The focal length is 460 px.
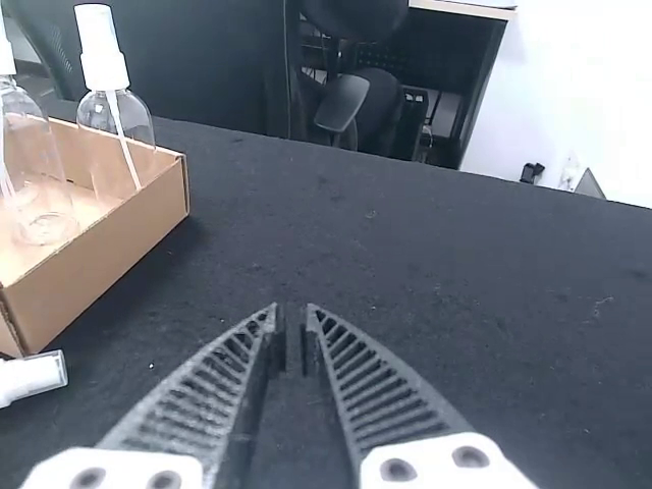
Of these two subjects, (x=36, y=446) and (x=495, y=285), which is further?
(x=495, y=285)

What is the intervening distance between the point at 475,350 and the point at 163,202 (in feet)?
0.679

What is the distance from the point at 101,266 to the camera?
0.848ft

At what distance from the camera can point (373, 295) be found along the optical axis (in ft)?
0.925

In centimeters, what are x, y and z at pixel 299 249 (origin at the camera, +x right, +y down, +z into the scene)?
(-1.3, 0.6, 30.9)

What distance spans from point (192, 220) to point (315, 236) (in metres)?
0.086

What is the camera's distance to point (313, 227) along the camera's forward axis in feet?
1.074

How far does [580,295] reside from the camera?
0.976 ft

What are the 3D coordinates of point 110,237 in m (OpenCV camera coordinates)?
(-0.115, -0.002, 0.259)

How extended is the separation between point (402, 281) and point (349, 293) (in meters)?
0.037

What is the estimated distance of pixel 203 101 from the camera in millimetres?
607

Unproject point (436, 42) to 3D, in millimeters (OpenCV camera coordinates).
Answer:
(363, -609, 1431)

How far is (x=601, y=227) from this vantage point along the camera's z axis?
1.178 feet

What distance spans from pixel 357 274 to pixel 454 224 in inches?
3.85

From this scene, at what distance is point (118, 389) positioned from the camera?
0.222 meters

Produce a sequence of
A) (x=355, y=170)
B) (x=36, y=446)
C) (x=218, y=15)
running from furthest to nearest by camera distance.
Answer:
(x=218, y=15)
(x=355, y=170)
(x=36, y=446)

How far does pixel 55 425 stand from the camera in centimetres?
20.7

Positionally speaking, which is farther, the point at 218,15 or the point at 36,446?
the point at 218,15

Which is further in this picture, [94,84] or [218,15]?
[218,15]

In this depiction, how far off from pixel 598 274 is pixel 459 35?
4.257ft

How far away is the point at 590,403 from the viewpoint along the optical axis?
0.776 feet

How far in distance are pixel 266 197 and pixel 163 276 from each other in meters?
0.105

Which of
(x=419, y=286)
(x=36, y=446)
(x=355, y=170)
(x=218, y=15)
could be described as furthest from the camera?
(x=218, y=15)
